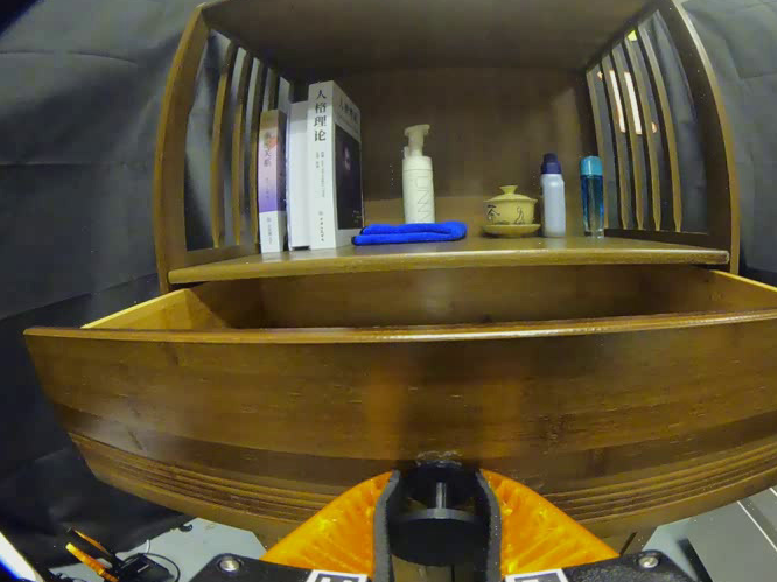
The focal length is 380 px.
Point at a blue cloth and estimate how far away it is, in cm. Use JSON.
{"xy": [419, 232], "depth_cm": 49.1}
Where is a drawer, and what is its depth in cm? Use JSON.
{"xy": [642, 386], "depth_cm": 13.9}
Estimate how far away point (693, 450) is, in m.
0.148
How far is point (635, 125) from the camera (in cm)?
42.4
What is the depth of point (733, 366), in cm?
13.5
